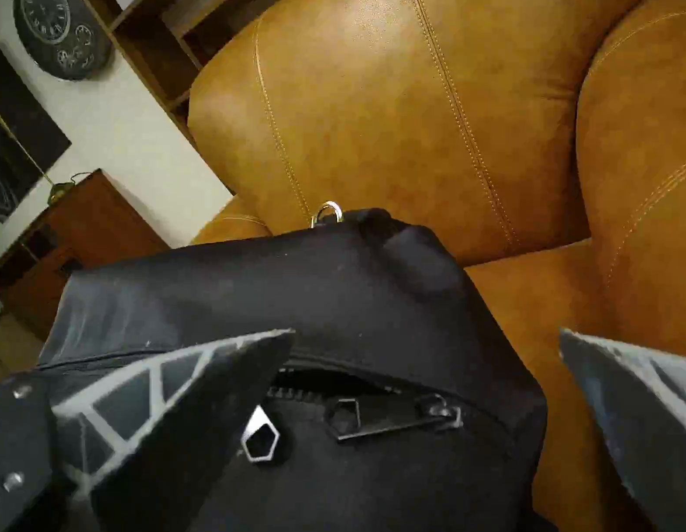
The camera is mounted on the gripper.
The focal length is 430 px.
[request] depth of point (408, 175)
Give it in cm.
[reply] around 56.3 cm
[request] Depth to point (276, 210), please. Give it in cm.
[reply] around 71.9 cm
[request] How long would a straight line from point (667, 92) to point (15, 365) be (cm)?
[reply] around 426.3 cm
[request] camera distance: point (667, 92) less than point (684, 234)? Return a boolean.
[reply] false
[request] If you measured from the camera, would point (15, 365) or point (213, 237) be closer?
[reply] point (213, 237)
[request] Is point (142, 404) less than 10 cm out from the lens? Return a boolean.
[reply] true
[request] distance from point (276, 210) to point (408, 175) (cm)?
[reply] around 25.4 cm
